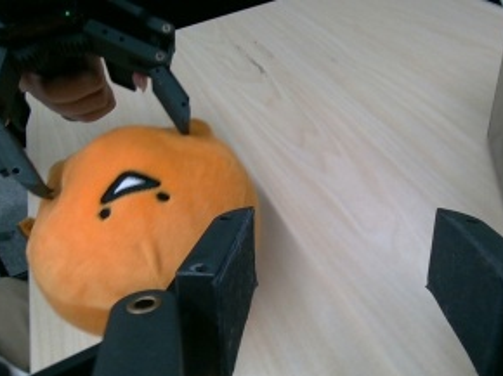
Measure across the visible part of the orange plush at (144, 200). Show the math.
Physical size ≈ 11.9 cm
Edges: (35, 280), (223, 144)
Size in pixels = √((223 - 35)² + (280 - 144)²) = 232 px
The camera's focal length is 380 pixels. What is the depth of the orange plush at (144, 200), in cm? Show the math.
Distance = focal length · physical size / size in pixels = 380 · 11.9 / 232 = 19.5 cm
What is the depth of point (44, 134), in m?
0.402
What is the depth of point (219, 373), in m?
0.072
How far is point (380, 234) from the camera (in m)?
0.272
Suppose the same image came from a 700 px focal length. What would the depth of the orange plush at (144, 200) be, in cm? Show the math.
Distance = focal length · physical size / size in pixels = 700 · 11.9 / 232 = 35.9 cm
